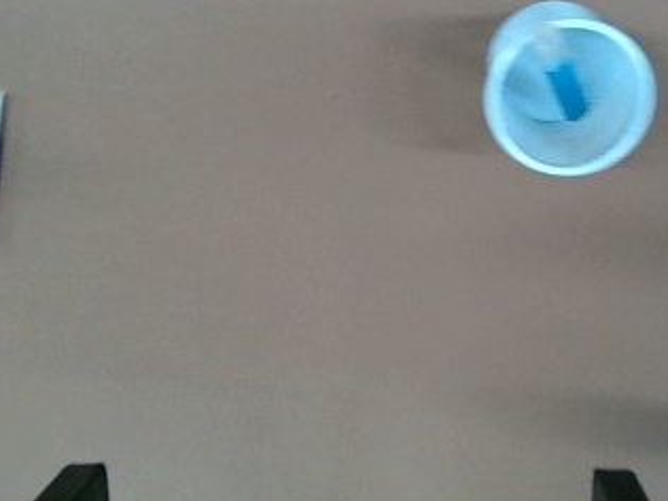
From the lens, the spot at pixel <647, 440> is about 25in away.
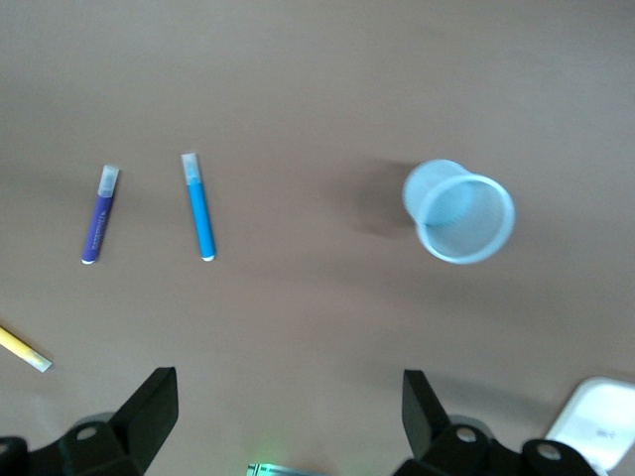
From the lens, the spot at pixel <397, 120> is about 17in away.
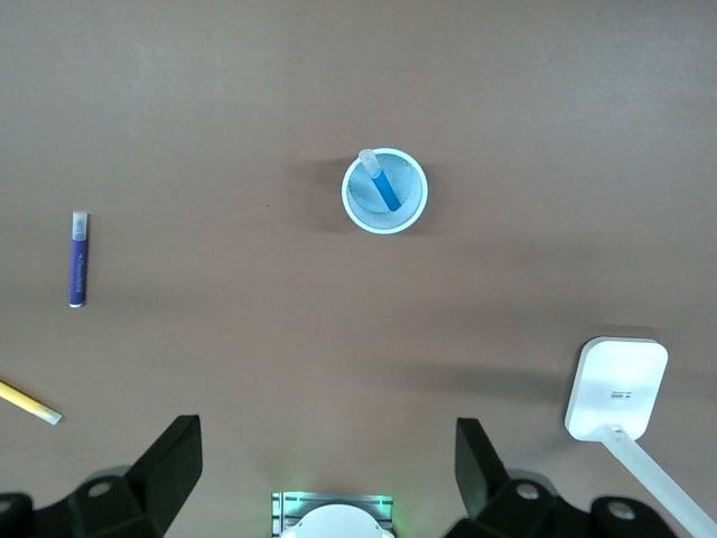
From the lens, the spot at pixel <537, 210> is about 22in away.
